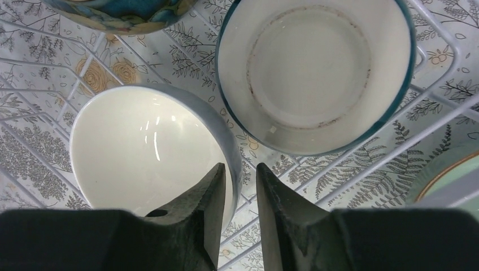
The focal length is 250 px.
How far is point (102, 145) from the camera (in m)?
0.17
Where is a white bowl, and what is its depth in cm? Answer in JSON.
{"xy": [152, 138], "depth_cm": 20.3}
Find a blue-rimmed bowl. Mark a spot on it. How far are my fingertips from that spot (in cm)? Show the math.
Where the fingertips would meet: pixel (240, 168), depth ≈ 14.9 cm
Blue-rimmed bowl: pixel (316, 56), depth ≈ 10.9 cm
Forward = object depth - fingertip depth = 10.9 - 14.9 = -4.0 cm
Right of the fingertips ≈ 3.4 cm
Down from the fingertips ≈ -5.5 cm
Total distance = sqrt(forward^2 + right^2 + down^2) = sqrt((-4.0)^2 + 3.4^2 + (-5.5)^2) = 7.6 cm
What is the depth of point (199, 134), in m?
0.20
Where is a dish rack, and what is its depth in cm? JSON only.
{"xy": [463, 109], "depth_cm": 17.7}
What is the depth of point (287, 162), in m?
0.23
